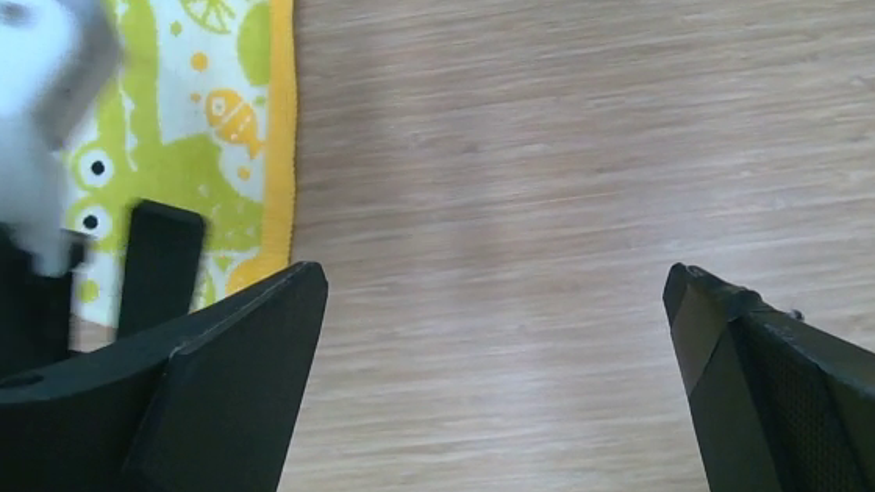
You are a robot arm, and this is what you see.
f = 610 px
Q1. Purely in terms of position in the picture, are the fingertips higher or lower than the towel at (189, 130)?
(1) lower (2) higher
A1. (1) lower

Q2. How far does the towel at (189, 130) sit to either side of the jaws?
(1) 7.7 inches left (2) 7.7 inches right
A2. (1) 7.7 inches left

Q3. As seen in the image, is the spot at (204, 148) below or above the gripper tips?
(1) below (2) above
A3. (2) above

